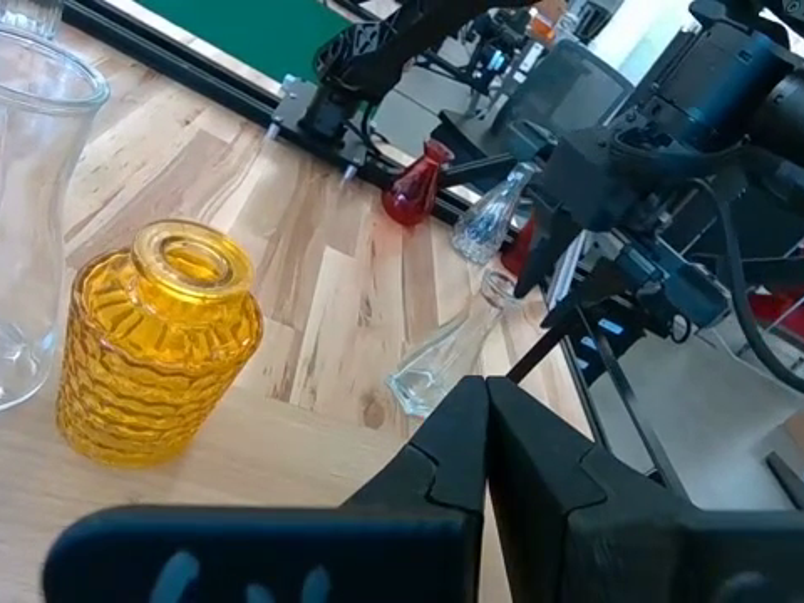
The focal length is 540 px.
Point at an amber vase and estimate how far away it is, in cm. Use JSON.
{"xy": [163, 335], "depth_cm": 20.1}
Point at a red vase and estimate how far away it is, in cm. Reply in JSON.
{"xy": [409, 198], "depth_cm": 67.3}
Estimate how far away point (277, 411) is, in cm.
36.1
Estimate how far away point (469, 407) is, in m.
0.087
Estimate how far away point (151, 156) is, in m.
0.502
